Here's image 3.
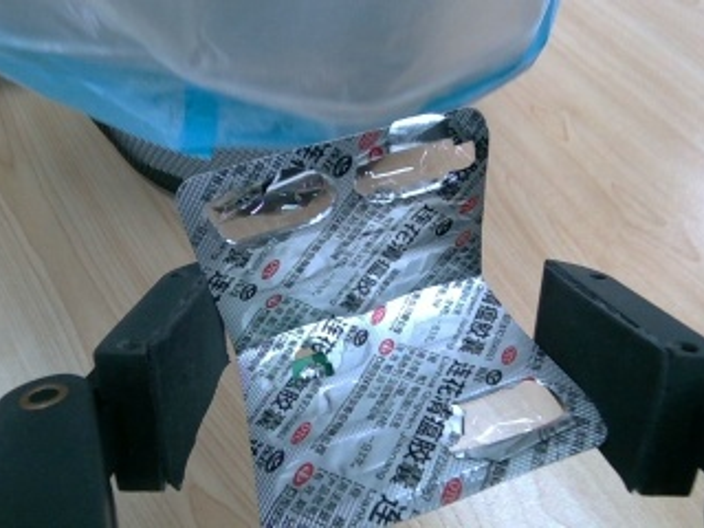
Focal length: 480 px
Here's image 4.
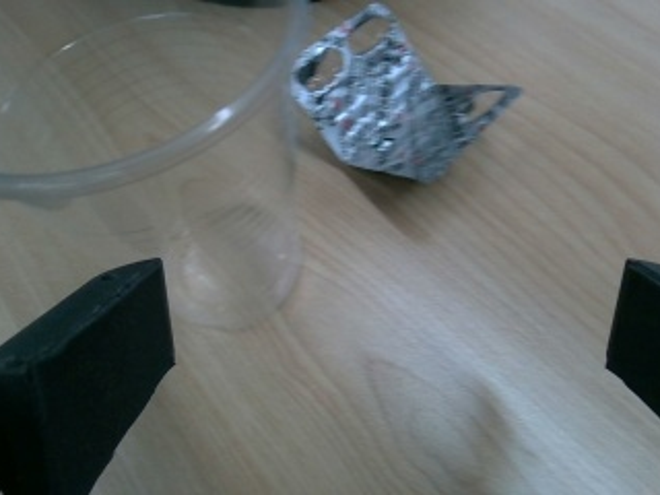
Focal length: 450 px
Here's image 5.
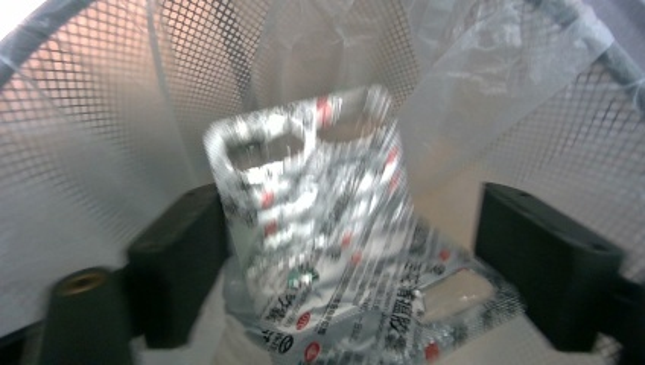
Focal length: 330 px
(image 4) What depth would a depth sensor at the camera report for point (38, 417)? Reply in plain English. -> The camera's distance to point (38, 417) comes out to 2.2 in.
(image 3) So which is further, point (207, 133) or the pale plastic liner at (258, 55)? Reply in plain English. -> Depth comparison of point (207, 133) and the pale plastic liner at (258, 55): the farther is point (207, 133).
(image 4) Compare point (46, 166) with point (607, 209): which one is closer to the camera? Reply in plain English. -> Measured from the camera, the closer of point (46, 166) and point (607, 209) is point (607, 209).
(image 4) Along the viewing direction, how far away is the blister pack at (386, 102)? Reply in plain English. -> The camera sees the blister pack at (386, 102) at a depth of 7.1 in.
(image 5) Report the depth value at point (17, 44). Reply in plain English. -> The distance between the lens and point (17, 44) is 4.0 in.
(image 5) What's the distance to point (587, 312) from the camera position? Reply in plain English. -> Point (587, 312) is at a depth of 2.7 in.
